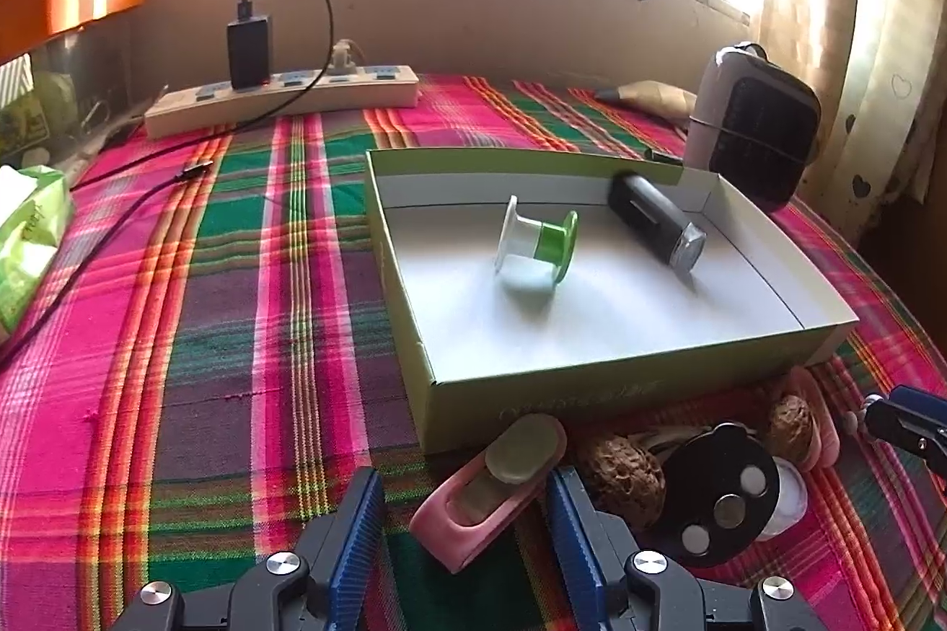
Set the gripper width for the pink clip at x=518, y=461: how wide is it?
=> Edge to edge, the pink clip at x=518, y=461 spans 18 mm.
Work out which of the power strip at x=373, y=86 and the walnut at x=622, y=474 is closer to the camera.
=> Between the power strip at x=373, y=86 and the walnut at x=622, y=474, the one more in the foreground is the walnut.
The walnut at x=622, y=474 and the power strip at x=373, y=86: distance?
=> The distance of the walnut at x=622, y=474 from the power strip at x=373, y=86 is about 364 mm.
